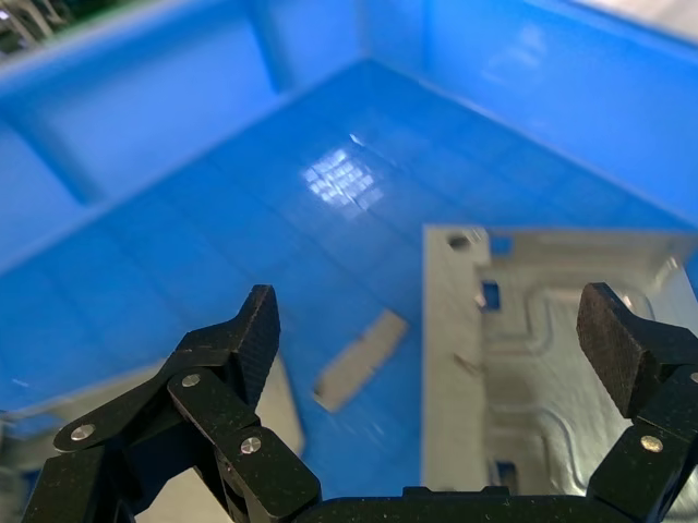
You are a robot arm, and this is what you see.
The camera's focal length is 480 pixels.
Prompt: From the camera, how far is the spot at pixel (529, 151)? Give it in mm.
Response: Somewhere near 364mm.

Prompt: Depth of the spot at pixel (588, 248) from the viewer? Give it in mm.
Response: Roughly 287mm.

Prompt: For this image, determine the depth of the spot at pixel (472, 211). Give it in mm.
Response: It's 337mm away.

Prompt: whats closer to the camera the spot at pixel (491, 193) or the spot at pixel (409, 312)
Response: Should be the spot at pixel (409, 312).

